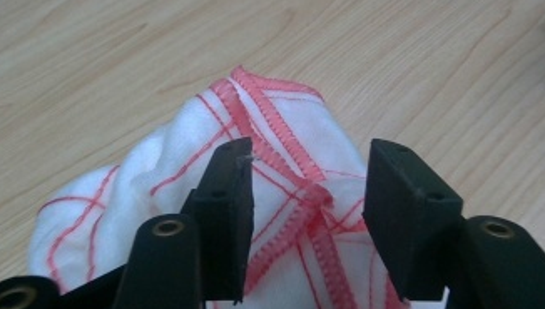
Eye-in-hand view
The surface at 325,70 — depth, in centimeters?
19.9 cm.
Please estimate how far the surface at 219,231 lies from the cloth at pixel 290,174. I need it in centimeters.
7.5 cm.
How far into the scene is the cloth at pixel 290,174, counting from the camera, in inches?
5.8 in.
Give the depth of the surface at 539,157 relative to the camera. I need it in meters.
0.162 m.
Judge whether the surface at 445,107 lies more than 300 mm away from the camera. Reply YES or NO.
NO.
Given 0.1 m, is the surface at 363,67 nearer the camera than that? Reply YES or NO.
NO.
